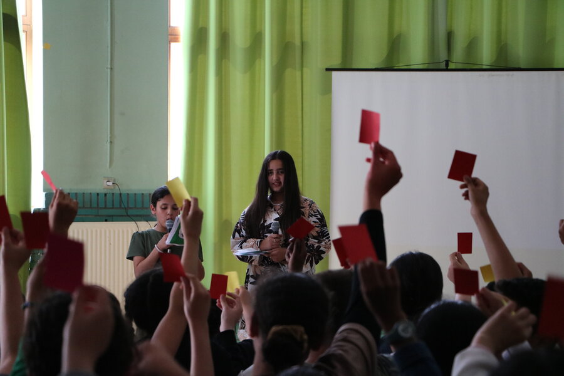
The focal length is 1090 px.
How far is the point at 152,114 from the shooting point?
8328 mm

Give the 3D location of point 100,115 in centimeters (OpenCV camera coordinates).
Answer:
(-136, -54, 819)

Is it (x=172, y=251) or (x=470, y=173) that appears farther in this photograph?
(x=172, y=251)

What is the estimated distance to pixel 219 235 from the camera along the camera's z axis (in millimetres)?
8211

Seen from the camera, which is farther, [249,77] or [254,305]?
[249,77]

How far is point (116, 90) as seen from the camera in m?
8.22

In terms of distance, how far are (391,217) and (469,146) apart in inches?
30.4

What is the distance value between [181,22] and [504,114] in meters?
2.52

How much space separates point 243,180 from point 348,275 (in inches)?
219

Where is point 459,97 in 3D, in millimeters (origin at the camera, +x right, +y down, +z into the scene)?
(1302, -666, 8047)

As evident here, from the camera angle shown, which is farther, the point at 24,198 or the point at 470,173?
the point at 24,198

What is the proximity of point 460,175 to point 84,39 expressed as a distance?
18.0 ft

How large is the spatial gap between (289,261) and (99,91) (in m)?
4.99

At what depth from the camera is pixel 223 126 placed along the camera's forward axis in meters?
8.27

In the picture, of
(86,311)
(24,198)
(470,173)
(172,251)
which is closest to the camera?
(86,311)

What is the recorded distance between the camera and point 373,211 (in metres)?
2.33

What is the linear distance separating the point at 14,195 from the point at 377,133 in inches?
216

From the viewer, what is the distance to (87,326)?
1384 mm

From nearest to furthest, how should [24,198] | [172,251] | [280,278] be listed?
1. [280,278]
2. [172,251]
3. [24,198]

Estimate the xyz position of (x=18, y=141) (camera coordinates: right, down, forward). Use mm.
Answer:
(-1870, -331, 7766)

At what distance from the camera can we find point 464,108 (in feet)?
26.4

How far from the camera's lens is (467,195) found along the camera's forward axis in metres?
3.05

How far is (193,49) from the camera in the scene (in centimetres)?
823
